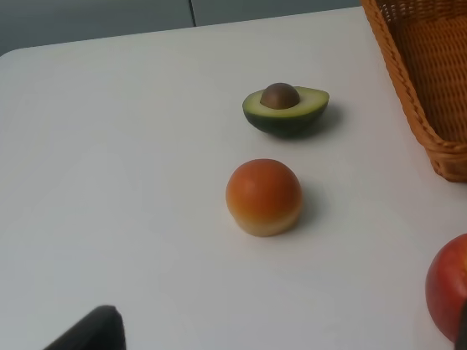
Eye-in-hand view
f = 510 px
From the camera, how far is the halved avocado @ column 286, row 122? A rough figure will do. Answer in a sentence. In camera coordinates, the halved avocado @ column 286, row 122 has a depth of 50 centimeters.
gripper aperture needed for the orange-red round fruit @ column 263, row 193? A rough figure will do. Tell me briefly. The orange-red round fruit @ column 263, row 193 measures 6 centimeters across.
Do you think the orange-red round fruit @ column 263, row 193 or the orange wicker basket @ column 459, row 50 is closer to the camera? Answer in a sentence. Looking at the orange-red round fruit @ column 263, row 193 and the orange wicker basket @ column 459, row 50, the camera sits closer to the orange-red round fruit.
